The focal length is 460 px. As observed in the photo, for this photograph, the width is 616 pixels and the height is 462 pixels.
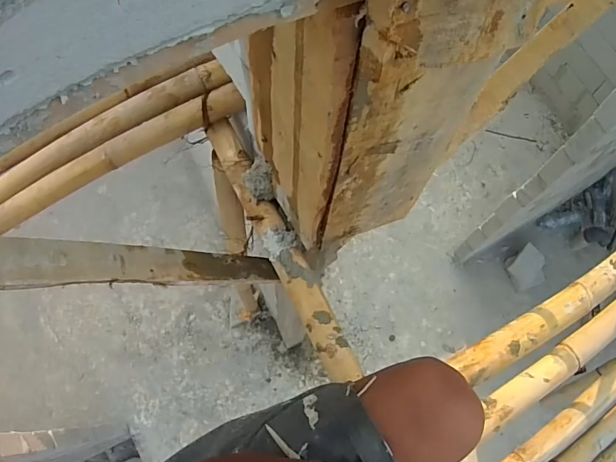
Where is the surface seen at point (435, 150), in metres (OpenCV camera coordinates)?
(0.164, -0.106, 0.570)

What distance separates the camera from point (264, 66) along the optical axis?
0.488 meters

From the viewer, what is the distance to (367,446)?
1.062ft

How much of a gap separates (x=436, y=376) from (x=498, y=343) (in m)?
0.394

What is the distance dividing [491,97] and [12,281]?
28.20 inches

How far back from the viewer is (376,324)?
91.26 inches

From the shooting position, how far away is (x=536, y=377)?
26.30 inches

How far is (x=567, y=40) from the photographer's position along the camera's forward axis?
565mm

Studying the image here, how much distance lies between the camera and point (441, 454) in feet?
1.081

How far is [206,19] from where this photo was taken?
0.218 m

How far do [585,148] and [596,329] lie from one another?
794 mm

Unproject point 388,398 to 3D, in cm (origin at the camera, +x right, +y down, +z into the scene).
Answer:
(6.6, 13.2, 34.3)

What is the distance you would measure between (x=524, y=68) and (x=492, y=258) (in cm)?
198.4

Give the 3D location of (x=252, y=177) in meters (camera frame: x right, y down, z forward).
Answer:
(-0.094, -0.093, 0.785)

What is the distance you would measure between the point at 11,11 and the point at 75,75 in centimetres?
5.8

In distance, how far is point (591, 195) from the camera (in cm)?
263.9

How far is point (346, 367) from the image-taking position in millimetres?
710
